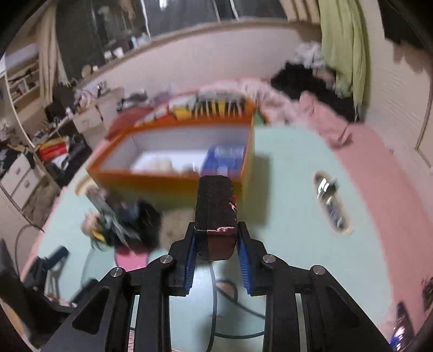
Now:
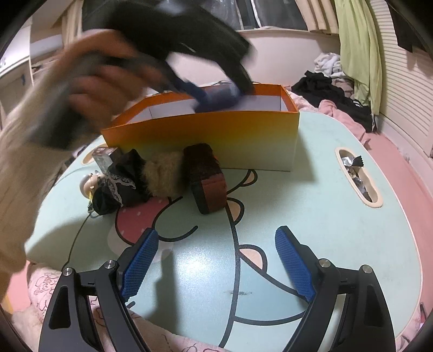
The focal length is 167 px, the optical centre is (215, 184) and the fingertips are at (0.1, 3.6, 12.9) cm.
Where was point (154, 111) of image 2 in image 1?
[139, 142]
